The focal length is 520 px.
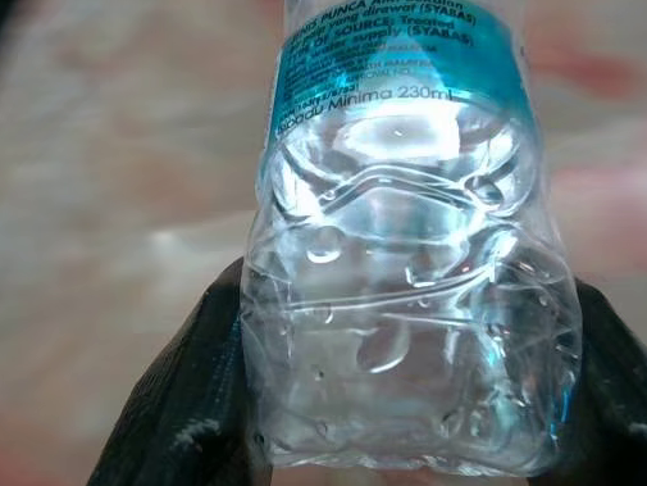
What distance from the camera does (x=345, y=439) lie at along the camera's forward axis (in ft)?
0.221

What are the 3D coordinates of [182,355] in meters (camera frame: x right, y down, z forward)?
(-0.018, 0.015, 0.070)

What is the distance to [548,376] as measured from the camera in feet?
0.216

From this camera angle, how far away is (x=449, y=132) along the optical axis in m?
0.078

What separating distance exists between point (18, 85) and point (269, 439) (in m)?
0.254

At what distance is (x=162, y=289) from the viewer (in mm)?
159

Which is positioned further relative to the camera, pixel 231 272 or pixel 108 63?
pixel 108 63

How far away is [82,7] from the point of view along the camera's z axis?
0.927ft

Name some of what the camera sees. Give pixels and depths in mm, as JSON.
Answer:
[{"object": "teal label", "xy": [400, 62], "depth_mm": 82}]

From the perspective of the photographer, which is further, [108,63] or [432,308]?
[108,63]

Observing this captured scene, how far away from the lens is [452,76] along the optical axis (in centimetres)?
8.0

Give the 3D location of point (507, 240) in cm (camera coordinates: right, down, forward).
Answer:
(2.6, 0.0, 7.1)

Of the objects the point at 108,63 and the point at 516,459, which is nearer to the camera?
the point at 516,459

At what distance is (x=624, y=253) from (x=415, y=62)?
74mm

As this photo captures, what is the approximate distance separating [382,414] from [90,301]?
127mm

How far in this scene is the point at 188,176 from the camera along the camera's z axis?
0.600ft

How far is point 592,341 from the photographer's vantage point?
6.7 centimetres

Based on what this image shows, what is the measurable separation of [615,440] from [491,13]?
0.071 meters
